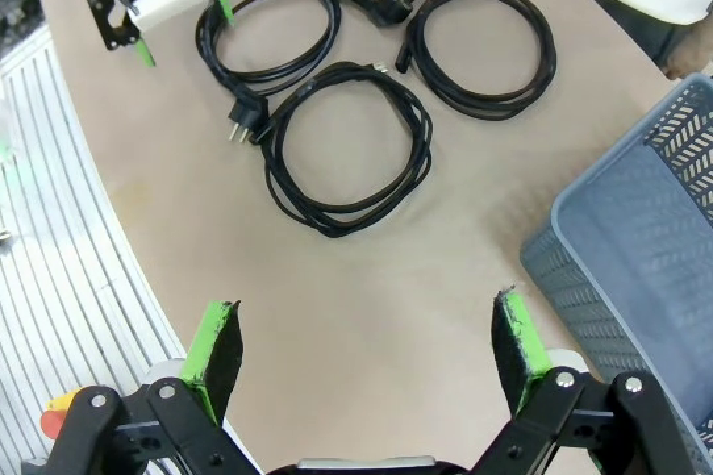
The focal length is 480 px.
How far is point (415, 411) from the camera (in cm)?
37.9
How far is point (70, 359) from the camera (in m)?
0.532
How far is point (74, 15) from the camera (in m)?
0.552
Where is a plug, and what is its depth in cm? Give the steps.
Pixel: (250, 111)
Edges: (231, 112), (267, 116)
Apparent size = √((267 - 231)² + (116 - 112)²) = 36 px
True size ≈ 3.6 cm
Depth = focal length · true size / apparent size = 480 · 3.6 / 36 = 48.0 cm
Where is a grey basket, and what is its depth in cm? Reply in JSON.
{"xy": [654, 258], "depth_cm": 40.8}
